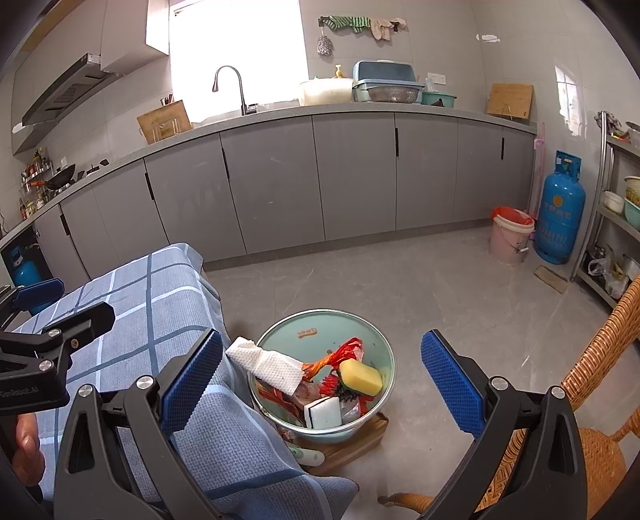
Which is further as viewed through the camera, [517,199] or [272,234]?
[517,199]

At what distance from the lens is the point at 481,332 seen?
77.0 cm

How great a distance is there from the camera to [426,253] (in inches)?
49.30

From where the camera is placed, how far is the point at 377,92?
1013 millimetres

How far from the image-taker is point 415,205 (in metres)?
1.278

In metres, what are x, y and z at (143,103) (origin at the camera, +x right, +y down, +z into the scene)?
(-1.264, -1.132, 1.129)

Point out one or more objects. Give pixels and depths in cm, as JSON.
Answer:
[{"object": "pale green basin", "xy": [372, 344], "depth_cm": 39.3}, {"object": "white paper towel", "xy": [272, 364], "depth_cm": 30.9}, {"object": "white block", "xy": [323, 412], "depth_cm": 33.1}, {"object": "wooden board", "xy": [360, 444], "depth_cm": 42.5}, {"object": "yellow sponge", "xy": [360, 376], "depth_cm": 35.0}]

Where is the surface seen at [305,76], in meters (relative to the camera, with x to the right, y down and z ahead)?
(-0.097, -1.226, 1.280)

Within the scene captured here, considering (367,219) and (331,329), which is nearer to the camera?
(331,329)

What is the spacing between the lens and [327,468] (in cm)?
41.7

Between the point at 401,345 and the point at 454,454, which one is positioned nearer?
the point at 454,454

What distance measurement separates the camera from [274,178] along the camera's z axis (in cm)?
109.9

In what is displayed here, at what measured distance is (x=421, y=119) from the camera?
1.023 meters

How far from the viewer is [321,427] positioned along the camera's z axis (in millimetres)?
318

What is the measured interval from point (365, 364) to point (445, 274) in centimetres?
89.7

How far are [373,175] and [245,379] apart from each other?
1.103 metres

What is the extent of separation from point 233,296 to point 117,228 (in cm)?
83.0

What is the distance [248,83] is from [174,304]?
1560 mm
